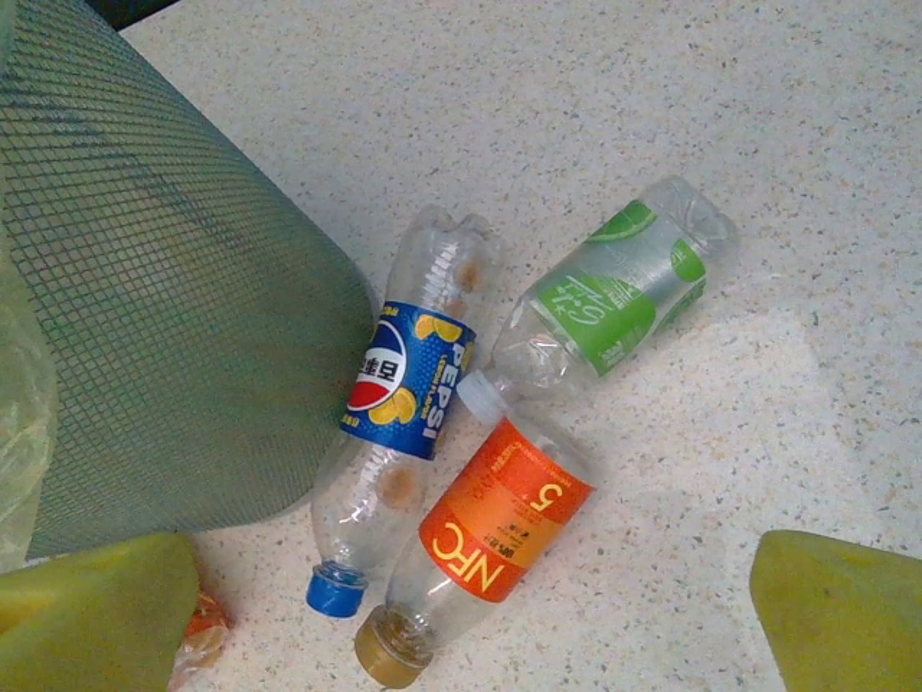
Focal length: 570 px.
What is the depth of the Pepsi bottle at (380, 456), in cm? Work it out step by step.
Real span ~ 22.3 cm
Opposite edges: (328, 615), (459, 223)
Span in pixels = sqrt((459 - 328)**2 + (615 - 223)**2) = 413 px
Depth = focal length * real span / span in pixels = 570 * 22.3 / 413 = 30.8 cm
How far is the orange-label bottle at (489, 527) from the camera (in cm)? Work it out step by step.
Real span ~ 7.4 cm
Opposite edges: (450, 577), (546, 456)
Span in pixels = sqrt((546 - 450)**2 + (577 - 456)**2) = 154 px
Depth = focal length * real span / span in pixels = 570 * 7.4 / 154 = 27.4 cm
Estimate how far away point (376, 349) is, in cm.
31.1
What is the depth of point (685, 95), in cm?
35.1
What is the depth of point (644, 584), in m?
0.292
